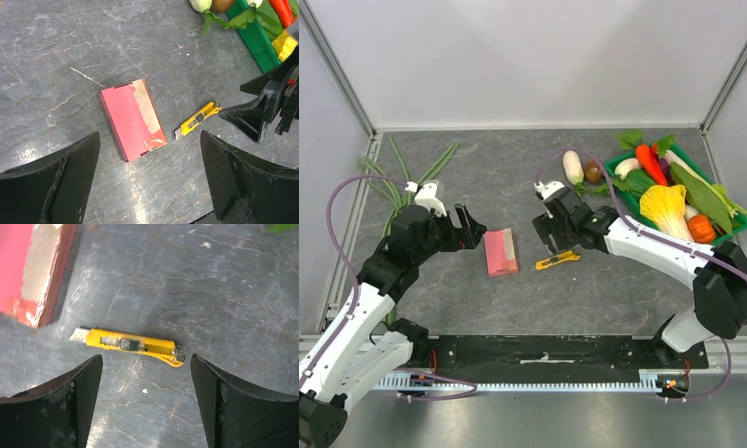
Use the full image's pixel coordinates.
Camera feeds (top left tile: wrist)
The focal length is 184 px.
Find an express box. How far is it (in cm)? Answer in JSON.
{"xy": [134, 119], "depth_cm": 31.7}
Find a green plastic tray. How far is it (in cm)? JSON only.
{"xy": [254, 44], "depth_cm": 49.6}
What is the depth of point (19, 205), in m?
0.060
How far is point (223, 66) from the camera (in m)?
0.470
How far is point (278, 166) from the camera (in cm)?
8.0
